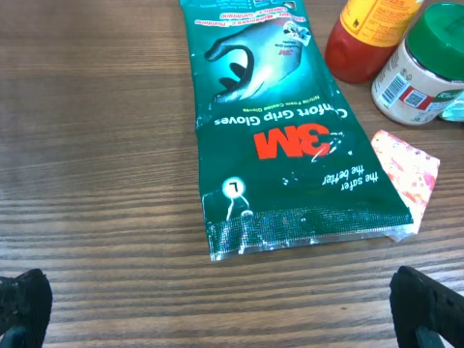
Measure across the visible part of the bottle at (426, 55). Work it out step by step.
Actual span ≈ 6.4 cm
Endpoints: (407, 36), (462, 91)
Span in pixels = √((462 - 407)² + (91 - 36)²) = 78 px
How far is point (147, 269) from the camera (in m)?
0.211
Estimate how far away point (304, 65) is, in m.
0.286
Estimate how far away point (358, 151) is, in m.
0.236
